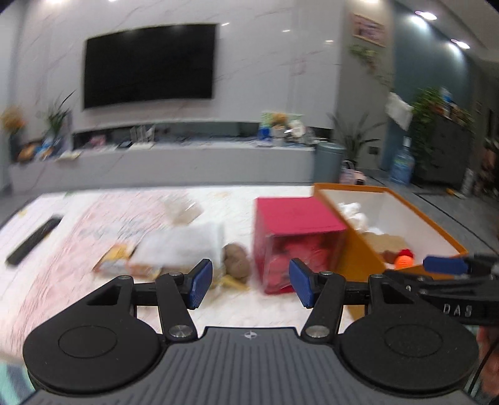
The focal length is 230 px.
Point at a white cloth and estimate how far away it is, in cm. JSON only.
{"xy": [397, 108], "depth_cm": 190.1}
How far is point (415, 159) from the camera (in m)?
2.149
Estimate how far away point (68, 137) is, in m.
1.584
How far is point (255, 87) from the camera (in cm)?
176.0
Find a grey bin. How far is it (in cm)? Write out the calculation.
Location: (330, 155)
Edge pixels: (314, 161), (341, 164)
Size in pixels = sqrt((341 - 314)^2 + (164 - 161)^2) = 27 px
True size ≈ 21.3 cm
Distance = focal length * true size / size in pixels = 230 * 21.3 / 27 = 181.4 cm
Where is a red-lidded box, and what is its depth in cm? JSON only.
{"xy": [292, 228], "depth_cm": 31.0}
